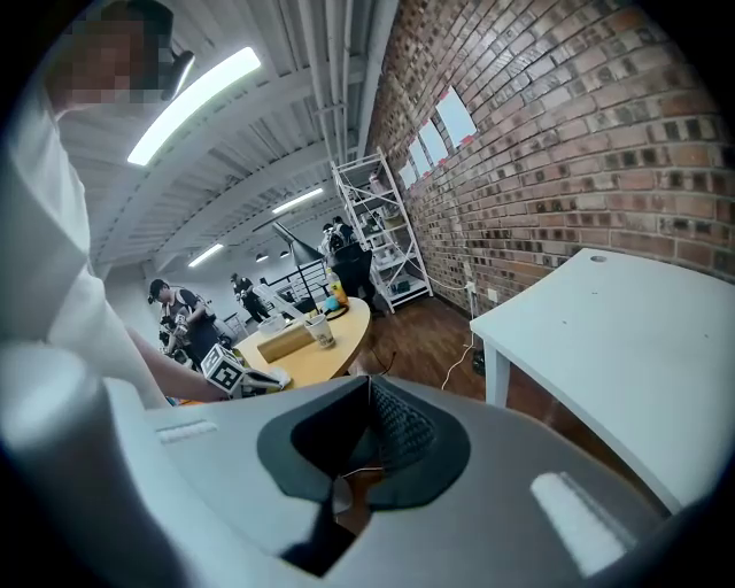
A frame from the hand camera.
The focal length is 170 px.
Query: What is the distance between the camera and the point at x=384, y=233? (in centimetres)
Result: about 201.8 cm
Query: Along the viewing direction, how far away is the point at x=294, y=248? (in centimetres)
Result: about 76.1 cm
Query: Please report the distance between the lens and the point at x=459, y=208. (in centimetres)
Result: about 105.6 cm
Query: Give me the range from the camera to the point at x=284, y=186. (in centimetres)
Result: about 321.4 cm
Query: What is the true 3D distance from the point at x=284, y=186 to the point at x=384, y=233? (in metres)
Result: about 2.842 m
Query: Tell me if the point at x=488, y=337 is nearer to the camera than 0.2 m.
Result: no
